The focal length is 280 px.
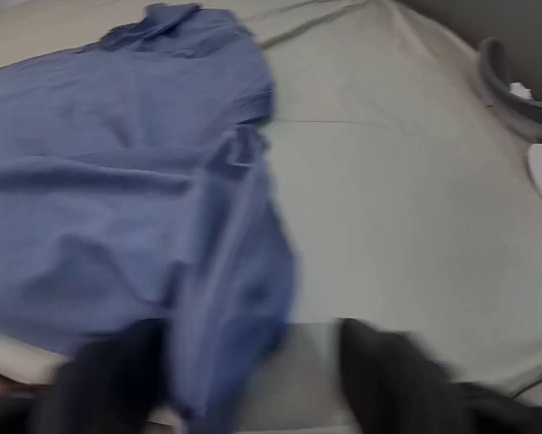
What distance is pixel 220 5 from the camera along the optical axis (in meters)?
0.43

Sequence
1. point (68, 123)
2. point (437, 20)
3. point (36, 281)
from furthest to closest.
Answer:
point (437, 20)
point (68, 123)
point (36, 281)

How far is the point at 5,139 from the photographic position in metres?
0.17

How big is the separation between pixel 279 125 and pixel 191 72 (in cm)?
12.0

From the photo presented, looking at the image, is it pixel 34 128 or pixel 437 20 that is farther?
pixel 437 20

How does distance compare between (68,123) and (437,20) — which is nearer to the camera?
(68,123)

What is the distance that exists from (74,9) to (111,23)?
13.25 inches

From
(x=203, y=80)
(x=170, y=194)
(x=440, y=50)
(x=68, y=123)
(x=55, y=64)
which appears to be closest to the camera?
(x=170, y=194)

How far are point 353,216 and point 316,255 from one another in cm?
3.6

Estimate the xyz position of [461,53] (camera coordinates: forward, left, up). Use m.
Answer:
(0.418, -0.381, 0.311)

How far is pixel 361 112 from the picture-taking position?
0.23 metres

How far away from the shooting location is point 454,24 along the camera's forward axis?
1.687 ft

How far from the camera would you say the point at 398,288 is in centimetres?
13.8

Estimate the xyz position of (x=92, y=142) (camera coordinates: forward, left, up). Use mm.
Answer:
(180, 133, 55)

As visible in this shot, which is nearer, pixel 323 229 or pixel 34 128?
pixel 323 229

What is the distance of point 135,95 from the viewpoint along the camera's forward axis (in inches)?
8.59

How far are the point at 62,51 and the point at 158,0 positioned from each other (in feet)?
1.01

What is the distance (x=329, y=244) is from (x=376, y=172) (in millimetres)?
71

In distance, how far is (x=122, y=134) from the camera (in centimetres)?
18.8

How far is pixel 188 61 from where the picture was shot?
0.883 ft

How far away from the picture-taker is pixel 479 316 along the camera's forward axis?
129 mm

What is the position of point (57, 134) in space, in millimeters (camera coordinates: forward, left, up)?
(183, 175, 66)

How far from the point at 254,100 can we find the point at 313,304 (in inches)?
6.32
